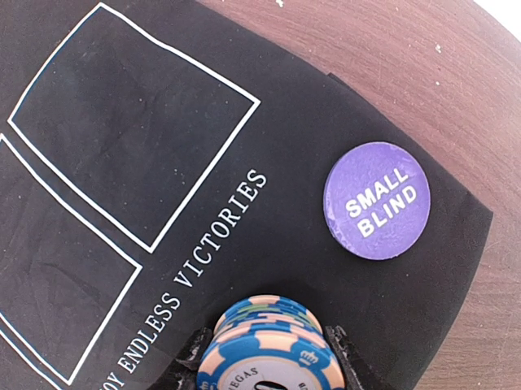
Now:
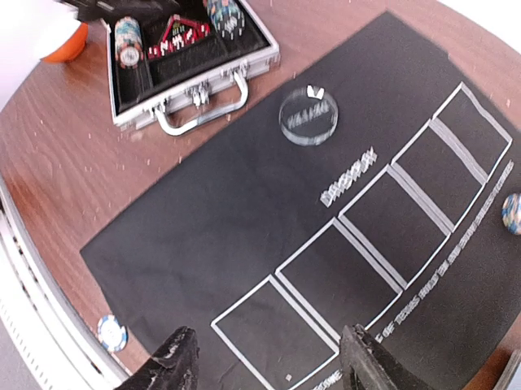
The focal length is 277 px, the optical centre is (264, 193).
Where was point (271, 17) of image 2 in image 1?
out of view
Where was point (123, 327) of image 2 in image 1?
out of view
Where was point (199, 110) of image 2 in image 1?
out of view
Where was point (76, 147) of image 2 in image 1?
out of view
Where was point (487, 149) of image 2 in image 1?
[153, 151]
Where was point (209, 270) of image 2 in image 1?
out of view
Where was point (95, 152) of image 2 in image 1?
out of view
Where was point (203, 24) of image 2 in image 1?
out of view
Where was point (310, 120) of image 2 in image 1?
out of view
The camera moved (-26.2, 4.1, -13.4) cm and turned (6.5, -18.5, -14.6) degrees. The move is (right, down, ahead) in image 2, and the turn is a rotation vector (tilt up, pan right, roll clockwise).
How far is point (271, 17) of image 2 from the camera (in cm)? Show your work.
Match in image 1: out of view, so can't triangulate
Depth by eye ≈ 34.0 cm
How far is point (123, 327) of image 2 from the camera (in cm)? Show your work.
Match in image 1: out of view, so can't triangulate
Depth by eye ≈ 23.7 cm
